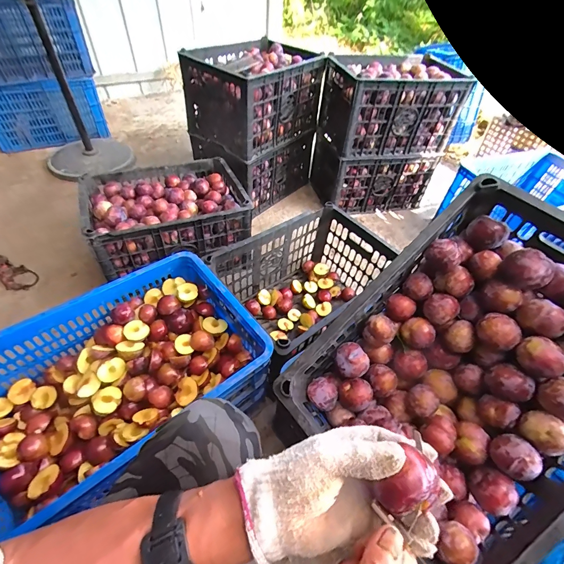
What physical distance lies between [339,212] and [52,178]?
4.478 ft

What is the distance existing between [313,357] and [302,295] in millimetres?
622

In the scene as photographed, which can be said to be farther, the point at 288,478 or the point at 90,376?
the point at 90,376

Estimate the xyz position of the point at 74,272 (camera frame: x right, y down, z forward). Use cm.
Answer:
(-72.8, -3.5, 108.5)

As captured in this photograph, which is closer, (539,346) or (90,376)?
(539,346)

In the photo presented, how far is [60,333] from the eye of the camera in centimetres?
67.7

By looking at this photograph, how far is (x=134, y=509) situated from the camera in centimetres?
28.0

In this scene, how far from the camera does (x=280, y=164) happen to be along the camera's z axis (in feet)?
4.725

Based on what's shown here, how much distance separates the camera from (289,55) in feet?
4.710

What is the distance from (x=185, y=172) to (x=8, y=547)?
3.752ft

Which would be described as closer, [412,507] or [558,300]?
[412,507]

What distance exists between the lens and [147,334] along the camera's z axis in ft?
2.318

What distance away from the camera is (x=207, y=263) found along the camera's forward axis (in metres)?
0.796

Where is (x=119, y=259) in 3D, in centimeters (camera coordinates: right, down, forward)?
(-48.6, -6.8, 92.6)

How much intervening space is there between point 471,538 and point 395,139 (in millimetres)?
1330

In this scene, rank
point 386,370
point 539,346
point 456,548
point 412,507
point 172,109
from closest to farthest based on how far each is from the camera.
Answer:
point 412,507
point 456,548
point 539,346
point 386,370
point 172,109

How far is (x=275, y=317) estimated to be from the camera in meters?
1.031

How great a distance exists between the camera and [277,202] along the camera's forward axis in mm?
1575

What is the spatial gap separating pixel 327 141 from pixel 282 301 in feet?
2.982

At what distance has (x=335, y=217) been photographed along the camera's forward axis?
1.071 metres

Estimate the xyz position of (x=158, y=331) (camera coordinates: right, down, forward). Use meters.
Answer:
(-0.294, 0.119, 0.736)

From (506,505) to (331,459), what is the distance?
0.332 metres

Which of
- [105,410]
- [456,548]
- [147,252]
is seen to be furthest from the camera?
[147,252]
